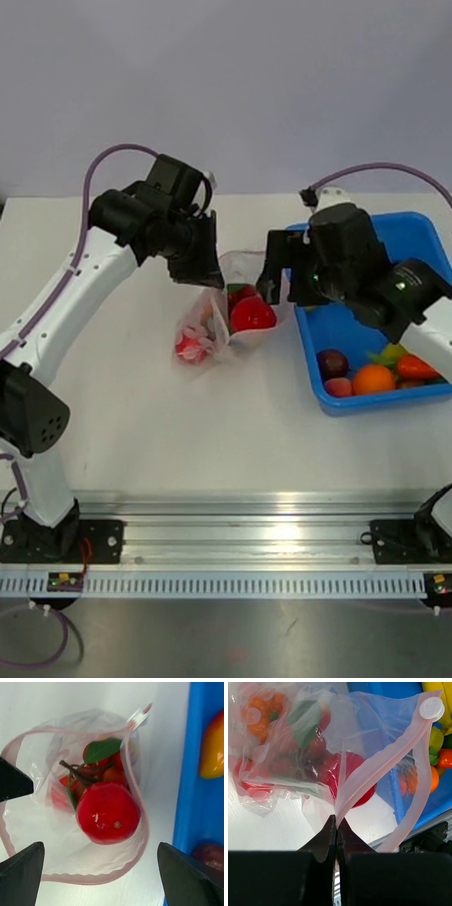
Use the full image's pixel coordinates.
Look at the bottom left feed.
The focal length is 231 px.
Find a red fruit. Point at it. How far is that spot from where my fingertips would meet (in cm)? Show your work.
Where the fingertips would meet: at (99, 848), depth ≈ 14.9 cm
Red fruit: at (107, 813), depth ≈ 24.6 cm
Ahead = object depth − fingertip depth = 24.6 − 14.9 = 9.7 cm
Right of the fingertips ≈ 0.7 cm
Down from the fingertips ≈ -2.5 cm
Distance = √(ahead² + right² + down²) = √(9.7² + 0.7² + (-2.5)²) = 10.0 cm
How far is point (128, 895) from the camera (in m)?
0.409
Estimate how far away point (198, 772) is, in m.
0.358
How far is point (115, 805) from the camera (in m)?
0.248
